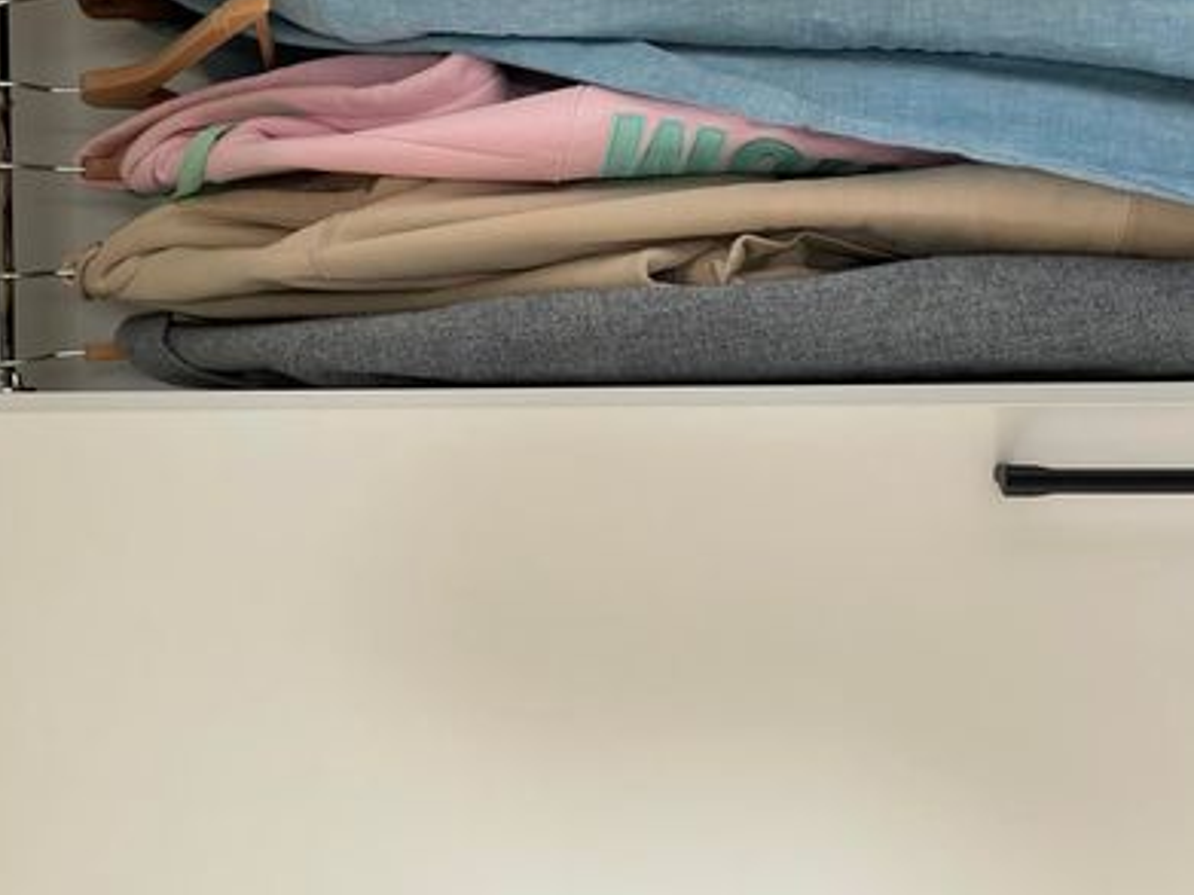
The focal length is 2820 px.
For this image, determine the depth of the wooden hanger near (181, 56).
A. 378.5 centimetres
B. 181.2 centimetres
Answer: B
